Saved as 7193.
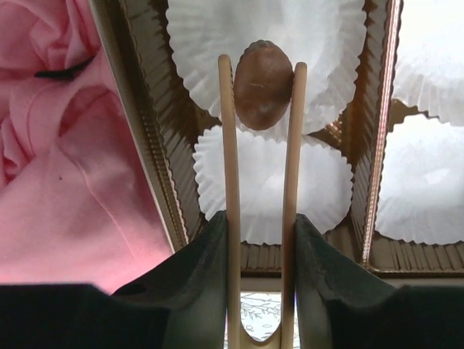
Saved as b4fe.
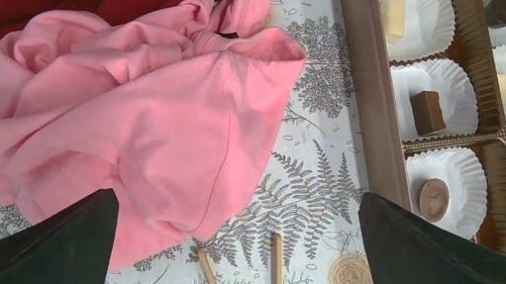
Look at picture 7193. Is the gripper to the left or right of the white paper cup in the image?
left
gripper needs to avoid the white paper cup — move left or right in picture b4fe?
left
